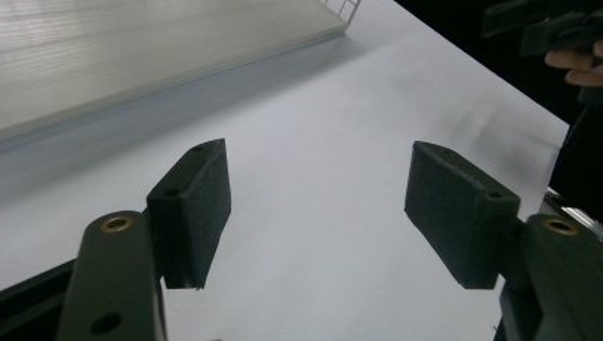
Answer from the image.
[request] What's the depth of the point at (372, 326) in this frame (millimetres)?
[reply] 205 millimetres.
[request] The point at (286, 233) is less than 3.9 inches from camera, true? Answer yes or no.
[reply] No.
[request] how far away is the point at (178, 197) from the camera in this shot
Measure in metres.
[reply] 0.074 metres.
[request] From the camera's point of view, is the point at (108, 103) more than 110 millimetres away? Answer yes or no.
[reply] Yes.
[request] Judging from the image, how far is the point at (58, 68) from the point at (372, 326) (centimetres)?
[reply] 28.0 centimetres.
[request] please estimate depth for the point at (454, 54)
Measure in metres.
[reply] 0.516 metres.
